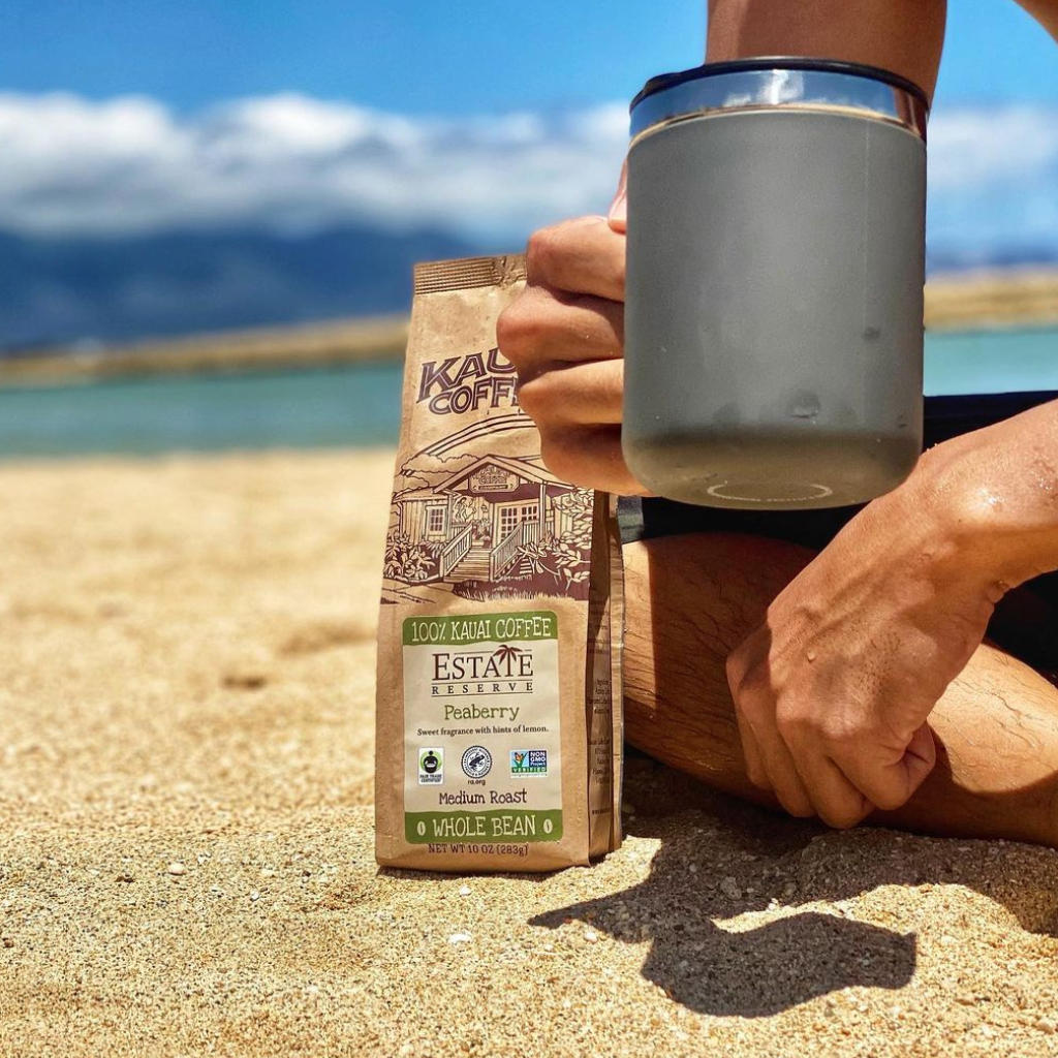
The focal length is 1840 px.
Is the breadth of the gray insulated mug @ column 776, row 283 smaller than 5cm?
no
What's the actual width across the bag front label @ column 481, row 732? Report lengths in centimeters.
6.1cm
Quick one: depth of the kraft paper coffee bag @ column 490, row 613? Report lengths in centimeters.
74.2cm
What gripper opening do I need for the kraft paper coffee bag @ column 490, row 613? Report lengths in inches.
3.8in
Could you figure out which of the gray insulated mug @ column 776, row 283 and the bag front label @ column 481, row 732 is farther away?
the bag front label
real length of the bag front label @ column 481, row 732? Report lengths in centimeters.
9.4cm
